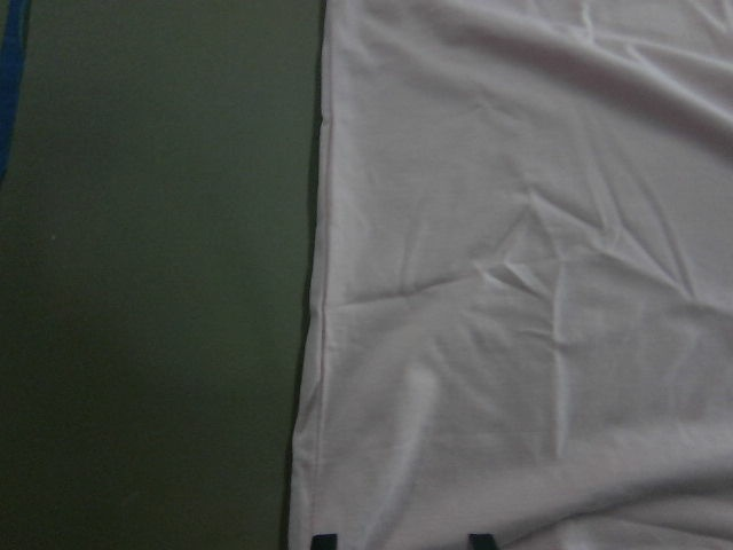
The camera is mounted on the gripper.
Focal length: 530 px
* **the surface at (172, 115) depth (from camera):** 22.6cm.
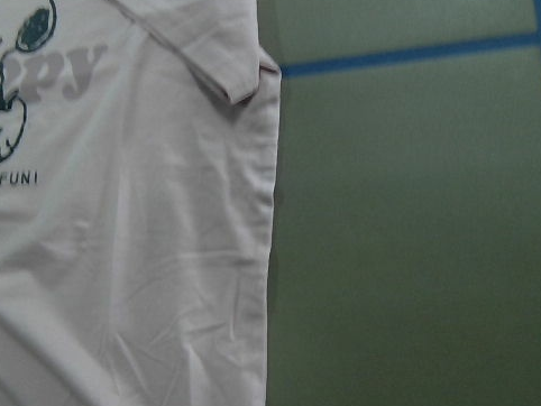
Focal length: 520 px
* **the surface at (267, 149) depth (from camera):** 34.8cm.
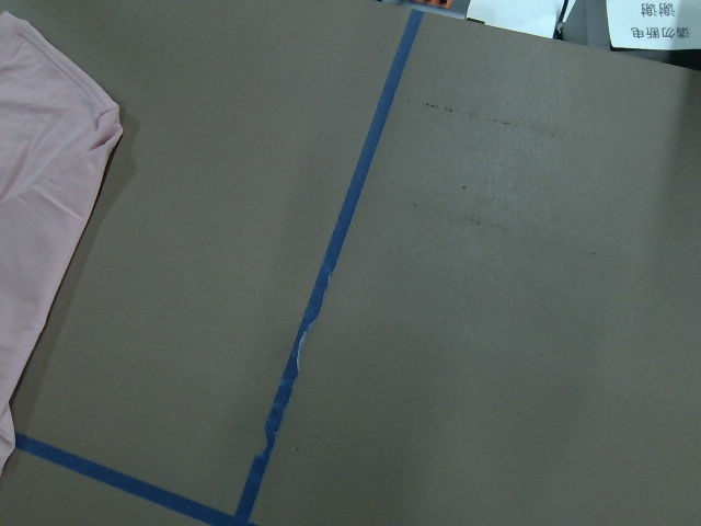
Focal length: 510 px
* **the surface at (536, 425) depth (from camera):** 33.0cm.
